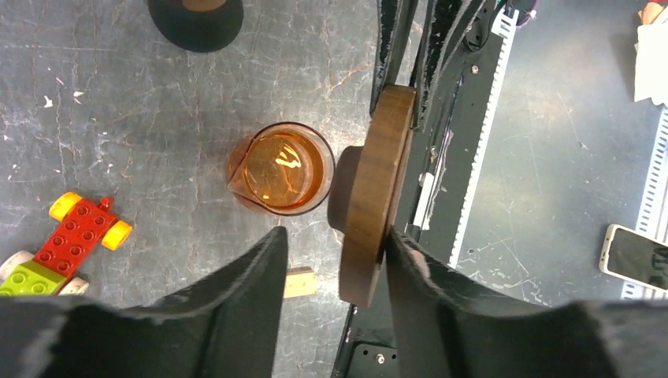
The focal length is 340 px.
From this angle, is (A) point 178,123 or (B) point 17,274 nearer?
(B) point 17,274

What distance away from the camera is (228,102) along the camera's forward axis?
0.365 meters

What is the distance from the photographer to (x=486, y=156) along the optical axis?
0.470 m

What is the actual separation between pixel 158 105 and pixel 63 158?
0.099 meters

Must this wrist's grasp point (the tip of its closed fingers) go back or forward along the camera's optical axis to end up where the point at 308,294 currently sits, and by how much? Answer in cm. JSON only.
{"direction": "forward", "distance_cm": 23.3}

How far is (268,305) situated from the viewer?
0.345 ft

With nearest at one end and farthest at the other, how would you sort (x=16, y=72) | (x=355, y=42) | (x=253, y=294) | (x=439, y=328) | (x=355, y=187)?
(x=439, y=328) < (x=253, y=294) < (x=355, y=187) < (x=16, y=72) < (x=355, y=42)

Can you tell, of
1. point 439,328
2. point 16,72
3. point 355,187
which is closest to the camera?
point 439,328

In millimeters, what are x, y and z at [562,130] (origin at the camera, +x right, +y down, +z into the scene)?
(338, -91, 513)

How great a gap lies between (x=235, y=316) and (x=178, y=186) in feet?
1.032

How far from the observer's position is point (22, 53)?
1.009 ft

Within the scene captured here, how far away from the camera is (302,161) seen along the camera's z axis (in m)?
0.260

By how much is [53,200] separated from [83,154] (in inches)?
1.98

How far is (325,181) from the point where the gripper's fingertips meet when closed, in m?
0.107

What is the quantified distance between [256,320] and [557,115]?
0.566m

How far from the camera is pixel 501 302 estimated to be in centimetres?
7.0

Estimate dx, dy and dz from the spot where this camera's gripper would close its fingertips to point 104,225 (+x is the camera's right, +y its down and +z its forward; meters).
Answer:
(-0.211, 0.014, 0.157)

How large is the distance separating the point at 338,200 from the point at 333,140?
26.3 cm

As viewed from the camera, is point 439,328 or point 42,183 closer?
point 439,328

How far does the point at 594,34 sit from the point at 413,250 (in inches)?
24.65

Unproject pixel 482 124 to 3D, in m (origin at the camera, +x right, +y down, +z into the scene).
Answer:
(0.197, -0.091, 0.467)

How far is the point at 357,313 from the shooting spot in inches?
16.38

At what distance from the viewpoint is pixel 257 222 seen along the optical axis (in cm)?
37.6

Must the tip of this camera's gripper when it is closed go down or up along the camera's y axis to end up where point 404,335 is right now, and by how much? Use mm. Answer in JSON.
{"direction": "down", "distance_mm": 26}

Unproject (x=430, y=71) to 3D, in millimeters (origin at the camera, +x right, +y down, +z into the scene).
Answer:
(36, -47, 135)

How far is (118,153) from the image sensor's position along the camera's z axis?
0.333 meters

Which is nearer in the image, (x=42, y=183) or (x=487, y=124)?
(x=42, y=183)
